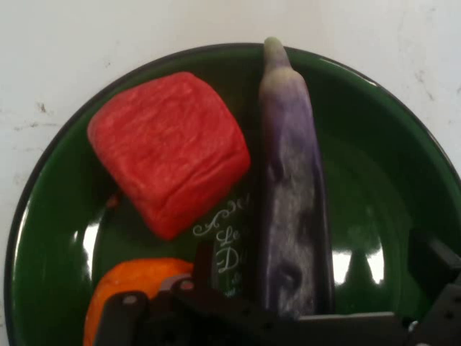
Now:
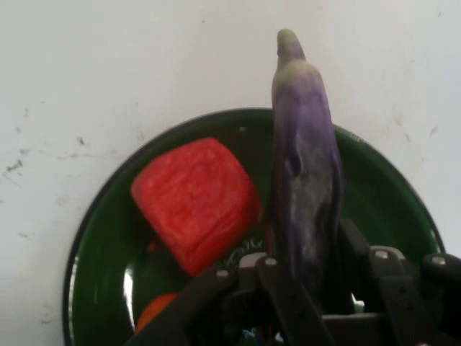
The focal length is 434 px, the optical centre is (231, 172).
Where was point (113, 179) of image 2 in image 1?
[70, 124]
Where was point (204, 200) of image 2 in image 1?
[177, 142]
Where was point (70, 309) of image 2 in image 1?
[13, 278]
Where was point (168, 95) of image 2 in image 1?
[142, 32]
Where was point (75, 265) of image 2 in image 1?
[21, 225]
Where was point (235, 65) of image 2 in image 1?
out of view
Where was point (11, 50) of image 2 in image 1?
out of view
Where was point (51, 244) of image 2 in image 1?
out of view
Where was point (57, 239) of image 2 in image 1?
[6, 198]
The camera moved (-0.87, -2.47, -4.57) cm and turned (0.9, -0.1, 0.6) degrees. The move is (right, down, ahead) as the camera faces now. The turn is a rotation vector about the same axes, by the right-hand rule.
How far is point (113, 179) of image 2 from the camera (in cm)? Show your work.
Match in image 1: (70, 124)
Lens distortion: small
Without the rotation = (70, 124) rotated by (-0.9, 0.1, -0.6) degrees = (71, 133)
Shift in y = 133 − 179 = -46 px
Pixels from centre = 133 − 172 = -39 px
Depth = (focal length × move down − pixels from centre × move ahead) ÷ shift = (434 × (-2.47) − (-39) × (-4.57)) ÷ (-46) = (-1071.98 − 178.23) ÷ (-46) = -1250.21 ÷ (-46) = 27.2 cm
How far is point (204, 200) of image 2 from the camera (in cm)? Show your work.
Match in image 1: (177, 142)
Lens distortion: small
Without the rotation = (177, 142) rotated by (-0.9, 0.1, -0.6) degrees = (178, 149)
Shift in y = 149 − 200 = -51 px
Pixels from centre = 149 − 172 = -23 px
Depth = (focal length × move down − pixels from centre × move ahead) ÷ shift = (434 × (-2.47) − (-23) × (-4.57)) ÷ (-51) = (-1071.98 − 105.11) ÷ (-51) = -1177.09 ÷ (-51) = 23.1 cm
